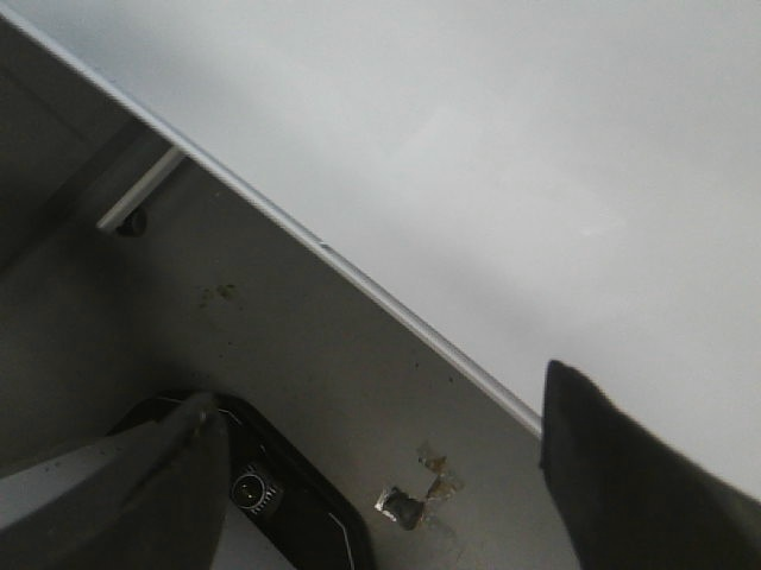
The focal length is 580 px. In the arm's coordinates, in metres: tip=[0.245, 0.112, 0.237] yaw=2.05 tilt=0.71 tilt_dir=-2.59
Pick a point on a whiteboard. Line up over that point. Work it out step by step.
Whiteboard: at (498, 153)
Going straight down, the gripper lands at: (429, 478)
Offset right in the image ≈ 0.052 m
Offset up in the image ≈ 0.159 m
Image right, in the arm's axes = (cos(yaw), sin(yaw)) = (cos(2.05), sin(2.05)) = (-0.461, 0.887)
Image up, in the arm's axes = (-sin(yaw), cos(yaw)) = (-0.887, -0.461)
Move = offset right · image right + offset up · image up = 0.052 · (-0.461, 0.887) + 0.159 · (-0.887, -0.461) = (-0.165, -0.027) m
Goal = tip + move = (0.245, 0.112) + (-0.165, -0.027) = (0.080, 0.085) m
Length of the move = √((-0.165)² + (-0.027)²) = 0.167 m
Lined up before the move (within 0.02 m)? 0.167 ≥ 0.02, so no
